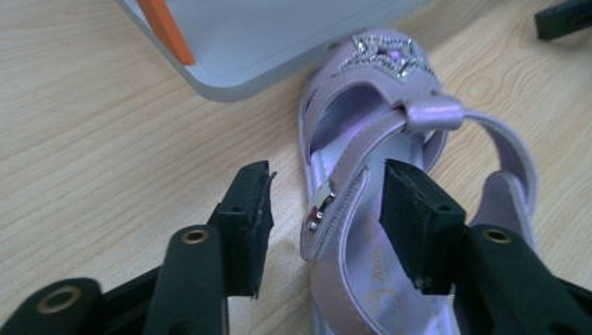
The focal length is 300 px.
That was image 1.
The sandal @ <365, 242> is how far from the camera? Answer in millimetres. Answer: The camera sees the sandal @ <365, 242> at a depth of 117 millimetres.
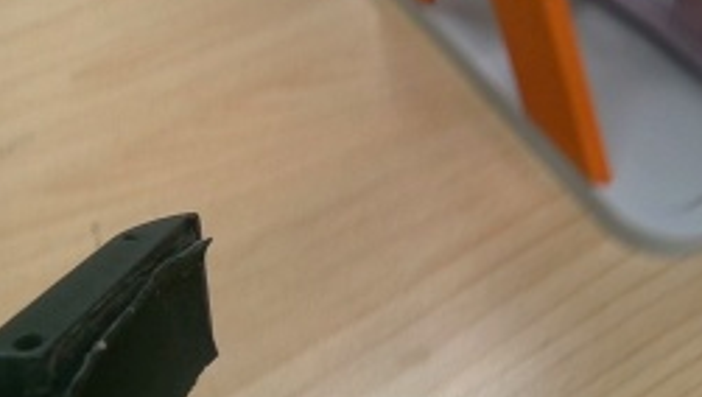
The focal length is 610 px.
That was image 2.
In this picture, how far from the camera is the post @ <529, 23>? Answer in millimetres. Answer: From the lens, the post @ <529, 23> is about 176 millimetres away.
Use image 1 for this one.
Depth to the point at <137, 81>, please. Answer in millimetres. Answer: The camera's distance to the point at <137, 81> comes out to 183 millimetres.
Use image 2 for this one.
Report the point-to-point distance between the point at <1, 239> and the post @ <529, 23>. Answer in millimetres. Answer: The point at <1, 239> and the post @ <529, 23> are 191 millimetres apart.
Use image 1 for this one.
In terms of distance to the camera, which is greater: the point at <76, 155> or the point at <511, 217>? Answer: Comparing how far the point at <76, 155> and the point at <511, 217> are from the camera, the farther is the point at <76, 155>.
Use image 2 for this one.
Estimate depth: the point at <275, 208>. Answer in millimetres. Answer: As far as I can tell, the point at <275, 208> is 213 millimetres from the camera.
